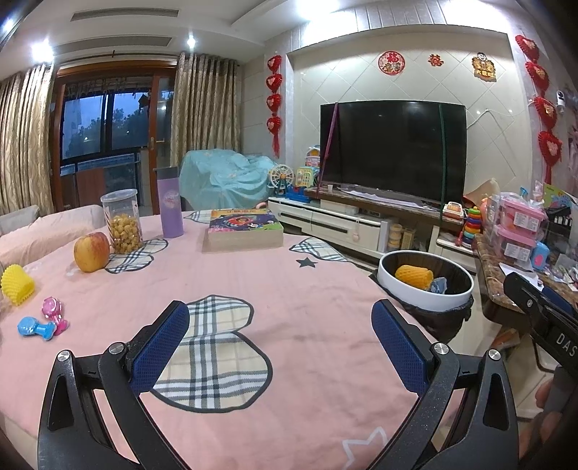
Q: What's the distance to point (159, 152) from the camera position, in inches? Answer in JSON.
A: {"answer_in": 93.6}
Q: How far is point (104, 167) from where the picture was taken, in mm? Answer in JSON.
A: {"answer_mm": 2815}
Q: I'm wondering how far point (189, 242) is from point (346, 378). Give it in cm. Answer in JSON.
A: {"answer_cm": 48.3}
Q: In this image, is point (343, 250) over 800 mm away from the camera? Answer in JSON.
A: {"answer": true}
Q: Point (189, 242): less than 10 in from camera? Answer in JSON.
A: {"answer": false}
